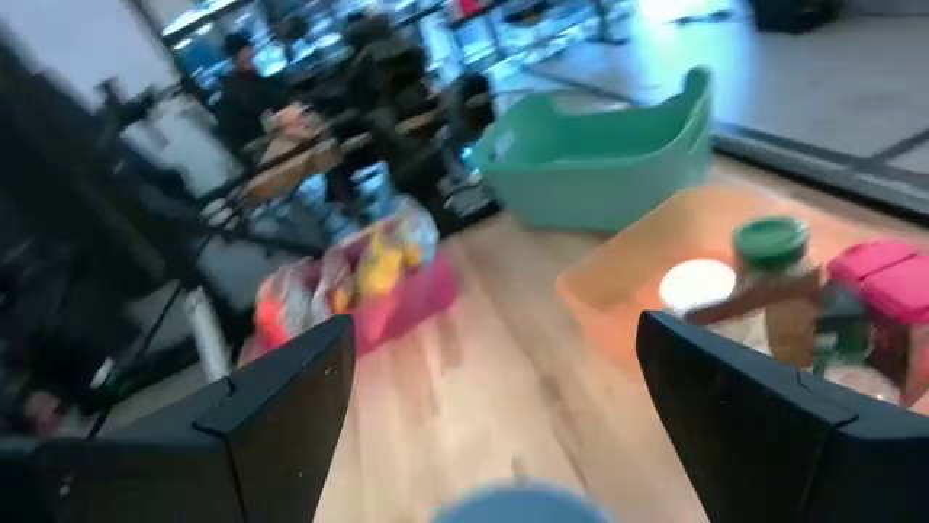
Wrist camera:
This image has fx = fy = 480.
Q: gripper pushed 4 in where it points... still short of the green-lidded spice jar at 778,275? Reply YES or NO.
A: YES.
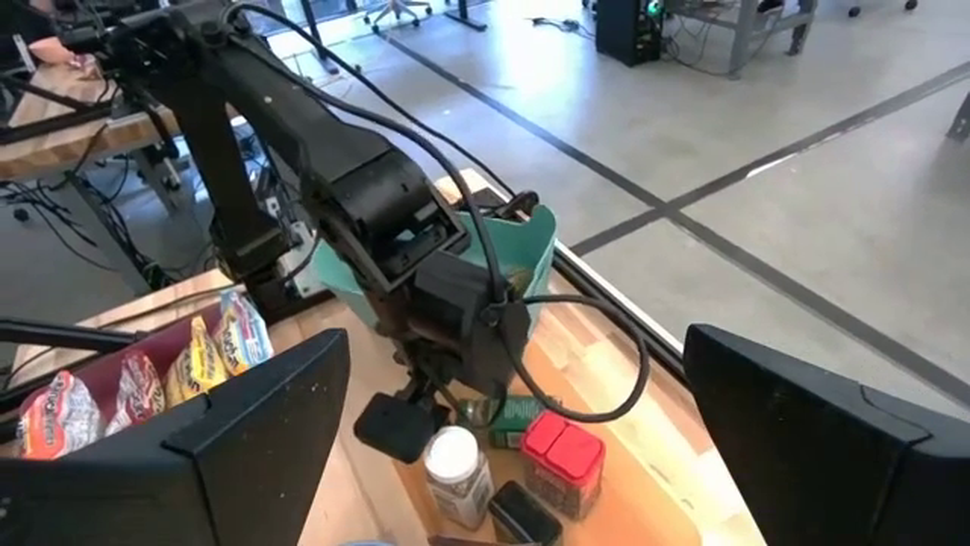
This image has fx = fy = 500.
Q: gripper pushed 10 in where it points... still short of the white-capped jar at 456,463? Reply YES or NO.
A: NO.
